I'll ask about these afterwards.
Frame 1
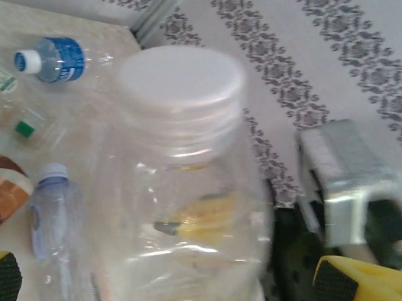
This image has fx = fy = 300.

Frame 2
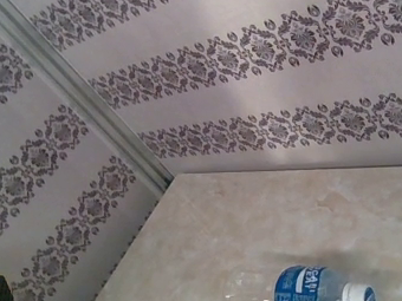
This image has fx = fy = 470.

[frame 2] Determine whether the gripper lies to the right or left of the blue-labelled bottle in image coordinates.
left
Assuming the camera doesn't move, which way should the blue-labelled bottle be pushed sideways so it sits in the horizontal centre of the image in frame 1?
right
